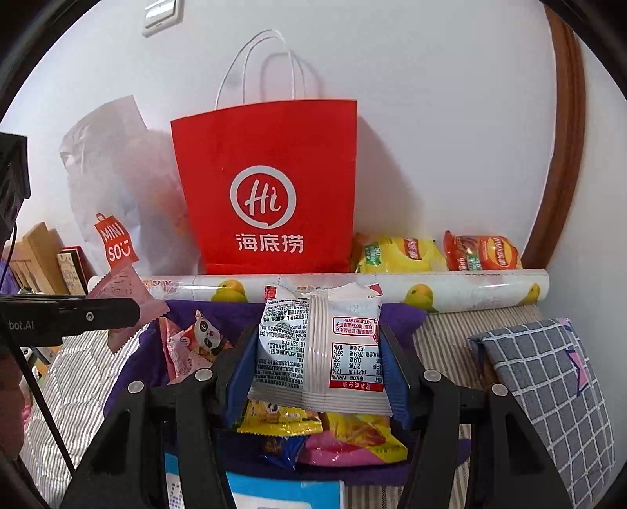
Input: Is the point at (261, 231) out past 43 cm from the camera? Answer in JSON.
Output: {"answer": false}
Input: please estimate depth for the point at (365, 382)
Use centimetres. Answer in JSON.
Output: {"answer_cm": 9.3}
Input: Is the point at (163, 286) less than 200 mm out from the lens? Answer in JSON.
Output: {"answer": false}
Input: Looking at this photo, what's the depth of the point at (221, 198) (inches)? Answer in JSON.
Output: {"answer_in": 11.1}
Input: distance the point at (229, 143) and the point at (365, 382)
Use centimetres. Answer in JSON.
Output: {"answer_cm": 26.7}
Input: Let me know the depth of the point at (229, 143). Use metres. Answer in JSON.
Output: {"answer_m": 0.237}
